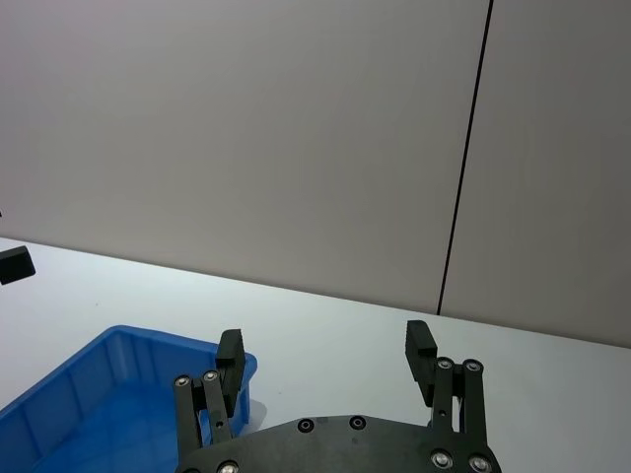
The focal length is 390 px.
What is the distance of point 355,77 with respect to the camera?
502 millimetres

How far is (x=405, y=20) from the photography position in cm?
46.1

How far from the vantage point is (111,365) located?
426mm

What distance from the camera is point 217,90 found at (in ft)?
1.847

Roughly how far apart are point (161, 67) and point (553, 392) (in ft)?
2.233

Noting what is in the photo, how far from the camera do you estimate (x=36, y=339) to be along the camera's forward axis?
52.2cm

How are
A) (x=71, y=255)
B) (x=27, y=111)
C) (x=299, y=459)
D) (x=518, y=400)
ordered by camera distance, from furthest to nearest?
(x=71, y=255), (x=27, y=111), (x=518, y=400), (x=299, y=459)

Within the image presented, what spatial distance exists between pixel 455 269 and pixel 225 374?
0.478 m

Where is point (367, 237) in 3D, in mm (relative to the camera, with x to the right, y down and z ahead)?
(80, 1, 581)

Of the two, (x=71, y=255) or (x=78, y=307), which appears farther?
(x=71, y=255)

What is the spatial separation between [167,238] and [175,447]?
1.312 ft

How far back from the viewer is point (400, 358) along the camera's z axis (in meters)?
0.498

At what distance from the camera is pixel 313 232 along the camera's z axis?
604mm

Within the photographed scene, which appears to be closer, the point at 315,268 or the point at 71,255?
the point at 315,268

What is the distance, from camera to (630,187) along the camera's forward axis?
450 millimetres

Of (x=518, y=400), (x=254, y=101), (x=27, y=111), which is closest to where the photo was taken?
(x=518, y=400)

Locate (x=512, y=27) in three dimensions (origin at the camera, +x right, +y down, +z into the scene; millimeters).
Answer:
(222, -235, 430)

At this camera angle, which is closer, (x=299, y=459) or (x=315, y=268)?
(x=299, y=459)

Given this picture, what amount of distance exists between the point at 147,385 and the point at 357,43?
48.1cm

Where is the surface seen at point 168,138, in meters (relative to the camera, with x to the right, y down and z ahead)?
(-0.232, -0.157, 0.616)

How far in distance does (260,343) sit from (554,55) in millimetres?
491

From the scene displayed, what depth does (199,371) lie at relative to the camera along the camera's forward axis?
409 millimetres

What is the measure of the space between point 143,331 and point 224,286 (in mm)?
230
